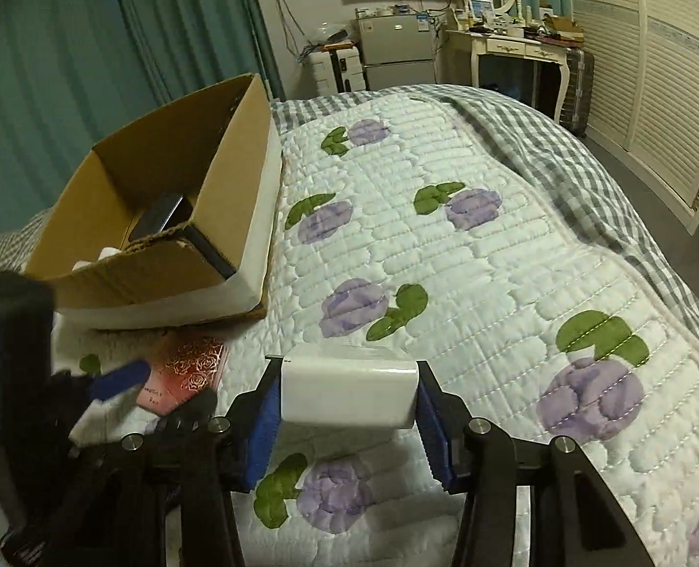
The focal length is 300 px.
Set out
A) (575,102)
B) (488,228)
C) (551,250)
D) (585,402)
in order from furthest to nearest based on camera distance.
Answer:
(575,102) → (488,228) → (551,250) → (585,402)

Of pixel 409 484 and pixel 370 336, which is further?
pixel 370 336

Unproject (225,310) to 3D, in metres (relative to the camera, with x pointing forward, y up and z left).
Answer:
(0.192, -0.018, 0.084)

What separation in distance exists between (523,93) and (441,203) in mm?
2316

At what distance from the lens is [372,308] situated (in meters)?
0.189

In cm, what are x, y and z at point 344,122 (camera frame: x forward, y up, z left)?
(30.7, 18.1, 0.6)

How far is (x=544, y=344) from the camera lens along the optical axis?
0.409ft

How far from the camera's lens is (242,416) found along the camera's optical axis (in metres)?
0.076

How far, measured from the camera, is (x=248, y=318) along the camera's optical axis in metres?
0.215

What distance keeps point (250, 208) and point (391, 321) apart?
0.381 feet

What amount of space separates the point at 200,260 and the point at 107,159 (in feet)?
0.861

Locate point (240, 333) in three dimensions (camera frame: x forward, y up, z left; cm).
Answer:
(21.2, -3.7, 8.0)

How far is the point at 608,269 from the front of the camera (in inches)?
5.11

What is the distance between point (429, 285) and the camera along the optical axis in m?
0.184

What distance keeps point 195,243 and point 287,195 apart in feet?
0.507

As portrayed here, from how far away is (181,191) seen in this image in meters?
0.305

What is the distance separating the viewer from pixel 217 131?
25.5 centimetres

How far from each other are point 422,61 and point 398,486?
74.56 inches

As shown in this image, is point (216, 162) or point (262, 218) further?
point (262, 218)

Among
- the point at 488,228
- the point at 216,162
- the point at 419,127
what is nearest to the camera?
the point at 216,162

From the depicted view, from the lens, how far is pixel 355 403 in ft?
0.335

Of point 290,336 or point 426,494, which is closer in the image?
point 426,494

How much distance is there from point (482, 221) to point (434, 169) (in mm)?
74
